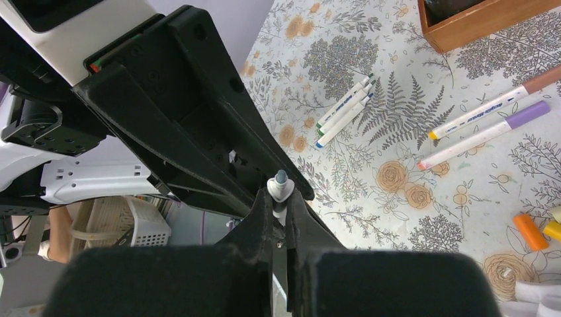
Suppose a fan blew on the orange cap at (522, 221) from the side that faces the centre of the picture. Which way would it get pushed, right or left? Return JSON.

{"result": "right"}

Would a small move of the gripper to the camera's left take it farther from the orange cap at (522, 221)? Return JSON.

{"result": "yes"}

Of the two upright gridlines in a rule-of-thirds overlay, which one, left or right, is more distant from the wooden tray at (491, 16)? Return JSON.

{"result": "left"}

